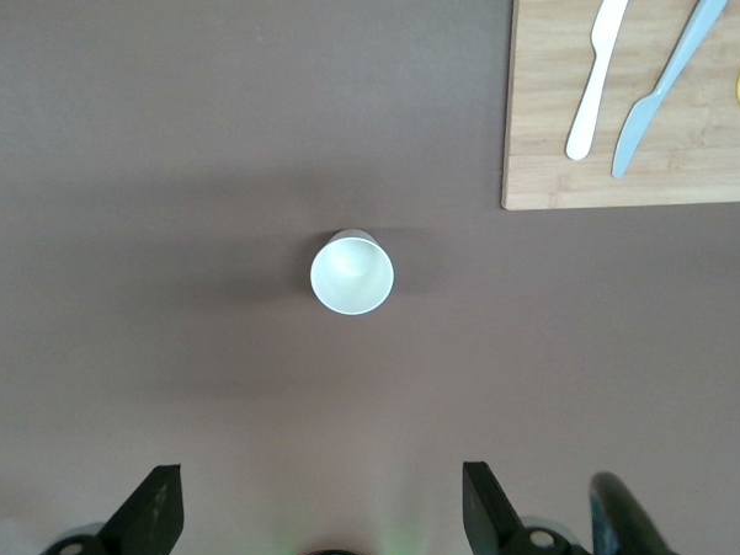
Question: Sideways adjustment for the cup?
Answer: right: 1.3 centimeters

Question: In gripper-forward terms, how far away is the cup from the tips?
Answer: 32.5 centimeters

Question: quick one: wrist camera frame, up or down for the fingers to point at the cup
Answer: up

